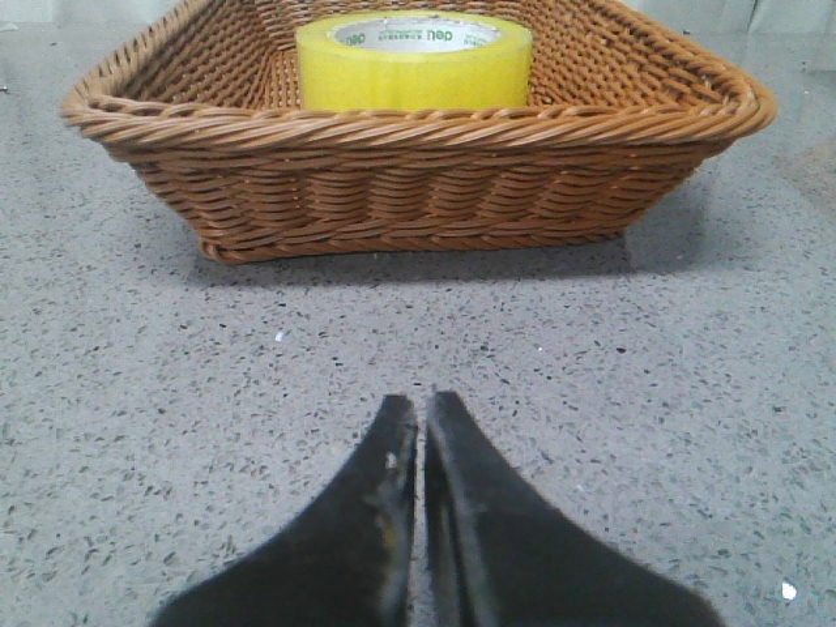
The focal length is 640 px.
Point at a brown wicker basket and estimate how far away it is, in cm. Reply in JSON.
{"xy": [416, 179], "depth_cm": 21.8}
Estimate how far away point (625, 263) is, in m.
0.258
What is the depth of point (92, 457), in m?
0.172
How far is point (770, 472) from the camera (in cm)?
17.2
